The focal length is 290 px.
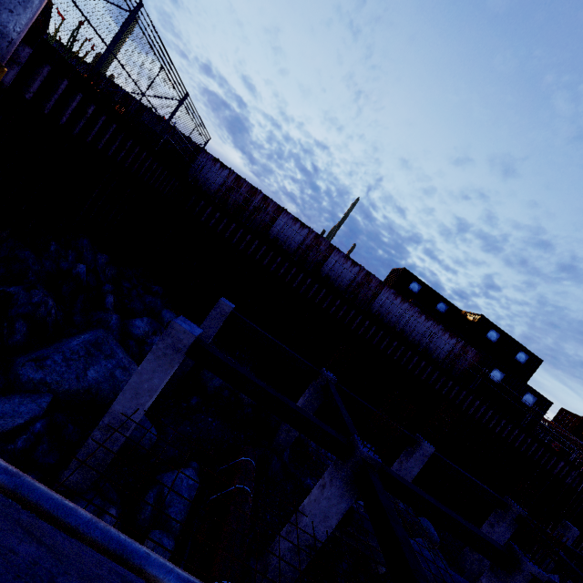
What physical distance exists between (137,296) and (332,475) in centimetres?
1122

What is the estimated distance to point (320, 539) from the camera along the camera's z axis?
660cm

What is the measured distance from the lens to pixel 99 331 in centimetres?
958

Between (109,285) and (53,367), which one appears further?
(109,285)

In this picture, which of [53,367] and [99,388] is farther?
[99,388]

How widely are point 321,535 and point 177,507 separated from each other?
3.77 metres

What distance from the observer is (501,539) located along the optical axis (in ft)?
40.3

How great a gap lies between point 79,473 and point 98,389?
293 centimetres

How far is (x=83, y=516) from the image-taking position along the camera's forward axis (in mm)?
896

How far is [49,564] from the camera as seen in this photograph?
2.43 ft

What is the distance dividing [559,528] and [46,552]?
28.7m

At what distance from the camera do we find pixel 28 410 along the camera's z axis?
21.6 ft

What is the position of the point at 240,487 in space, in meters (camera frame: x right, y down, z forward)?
(-1.47, 5.72, 8.49)

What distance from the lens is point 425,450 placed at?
468 inches

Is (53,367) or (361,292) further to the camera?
(361,292)

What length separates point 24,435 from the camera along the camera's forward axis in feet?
20.6

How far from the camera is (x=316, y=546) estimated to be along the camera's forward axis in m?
5.96

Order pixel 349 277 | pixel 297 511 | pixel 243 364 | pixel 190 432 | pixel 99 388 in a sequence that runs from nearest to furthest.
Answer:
pixel 297 511, pixel 99 388, pixel 190 432, pixel 243 364, pixel 349 277

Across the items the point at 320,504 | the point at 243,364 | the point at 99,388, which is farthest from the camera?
the point at 243,364

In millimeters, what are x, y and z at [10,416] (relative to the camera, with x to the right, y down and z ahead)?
(-6003, 2675, 6227)

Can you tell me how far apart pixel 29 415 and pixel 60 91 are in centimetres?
740

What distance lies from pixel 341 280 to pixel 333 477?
12954 mm

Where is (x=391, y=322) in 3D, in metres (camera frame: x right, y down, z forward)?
(6.43, 1.97, 18.78)
